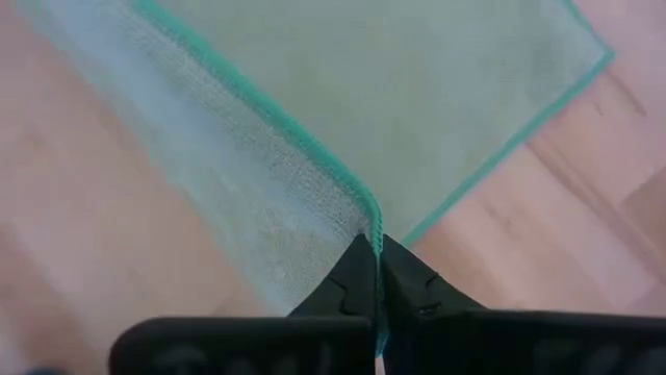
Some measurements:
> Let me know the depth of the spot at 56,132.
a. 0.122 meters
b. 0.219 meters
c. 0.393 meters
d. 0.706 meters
b
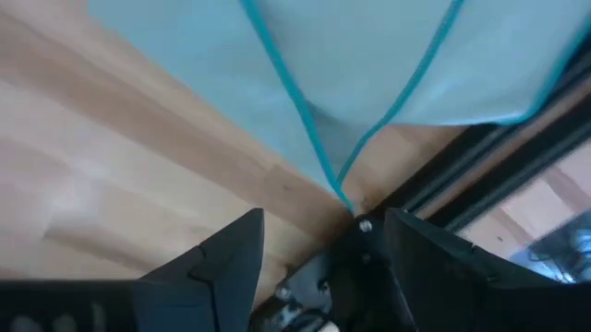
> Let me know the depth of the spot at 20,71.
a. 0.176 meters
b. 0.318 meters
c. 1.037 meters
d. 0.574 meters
a
